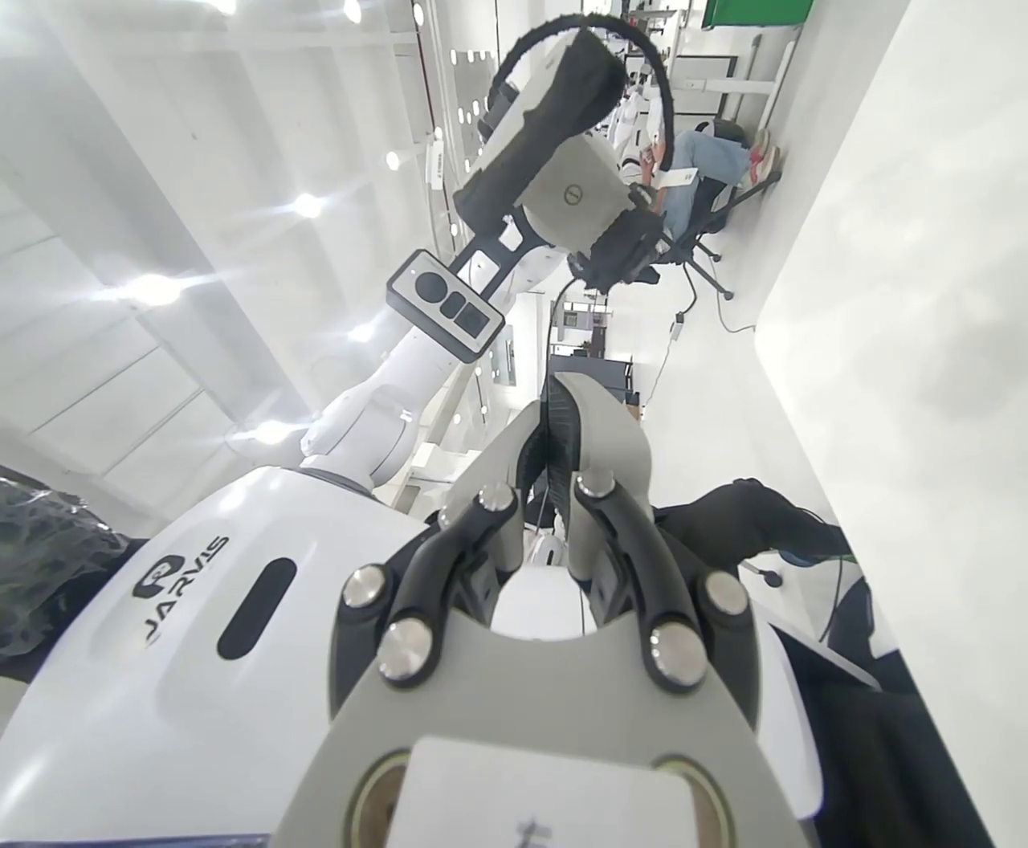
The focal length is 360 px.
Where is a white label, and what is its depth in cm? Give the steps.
Position in the image: (466, 793)
Edges: (401, 792), (690, 792)
Span in the image = 690 − 401 = 289 px
Physical span ≈ 3.6 cm
Distance from the camera = focal length × physical span / span in the image = 360 × 3.6 / 289 = 4.5 cm
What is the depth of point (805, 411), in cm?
38.6
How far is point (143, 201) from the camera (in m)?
2.715
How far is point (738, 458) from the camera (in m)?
2.045
